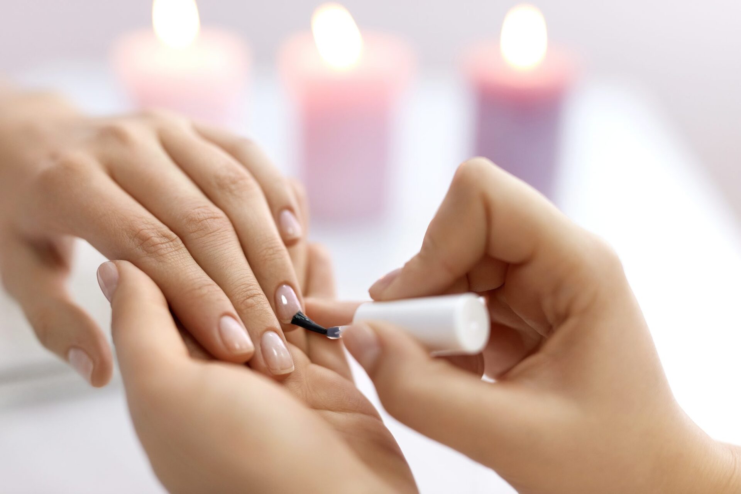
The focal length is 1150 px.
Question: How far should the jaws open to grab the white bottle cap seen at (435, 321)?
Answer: Around 1.5cm.

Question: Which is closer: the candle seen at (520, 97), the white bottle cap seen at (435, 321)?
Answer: The white bottle cap.

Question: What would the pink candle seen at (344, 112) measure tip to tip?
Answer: Around 9.2cm.

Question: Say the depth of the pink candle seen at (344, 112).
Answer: Around 48.3cm.

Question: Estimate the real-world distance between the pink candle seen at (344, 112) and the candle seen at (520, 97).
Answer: Around 7.5cm.

